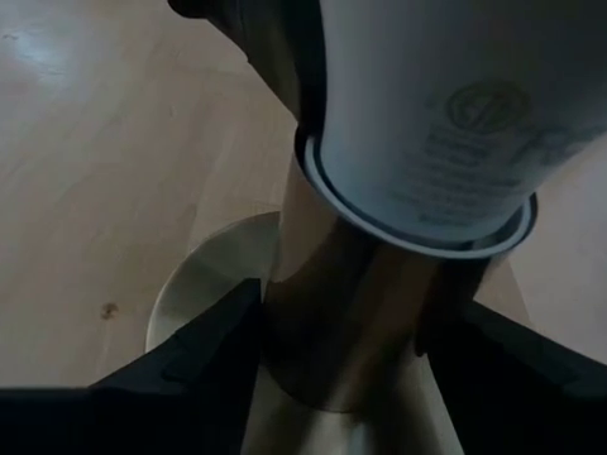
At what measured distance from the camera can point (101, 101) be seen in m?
0.208

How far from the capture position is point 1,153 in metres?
0.170

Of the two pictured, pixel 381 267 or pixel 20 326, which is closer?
pixel 381 267

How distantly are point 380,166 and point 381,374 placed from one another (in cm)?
5.6

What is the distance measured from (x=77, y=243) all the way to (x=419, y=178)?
0.134 meters

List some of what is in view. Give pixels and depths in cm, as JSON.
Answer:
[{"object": "brass socket post", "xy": [353, 315], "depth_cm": 7.8}]

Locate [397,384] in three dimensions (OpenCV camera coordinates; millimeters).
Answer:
(25, 42, 109)

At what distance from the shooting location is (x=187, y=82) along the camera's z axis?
238 millimetres

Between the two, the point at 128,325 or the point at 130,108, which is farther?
the point at 130,108

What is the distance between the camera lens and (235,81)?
0.250 metres

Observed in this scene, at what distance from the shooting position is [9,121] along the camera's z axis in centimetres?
18.4

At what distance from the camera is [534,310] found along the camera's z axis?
0.544ft

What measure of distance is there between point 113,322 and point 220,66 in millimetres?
184

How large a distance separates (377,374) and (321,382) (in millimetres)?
13

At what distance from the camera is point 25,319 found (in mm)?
126

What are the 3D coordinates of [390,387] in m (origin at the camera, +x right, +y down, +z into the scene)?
(0.022, 0.041, 0.103)

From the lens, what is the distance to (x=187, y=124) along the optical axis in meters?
0.211

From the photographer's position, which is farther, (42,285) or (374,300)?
(42,285)
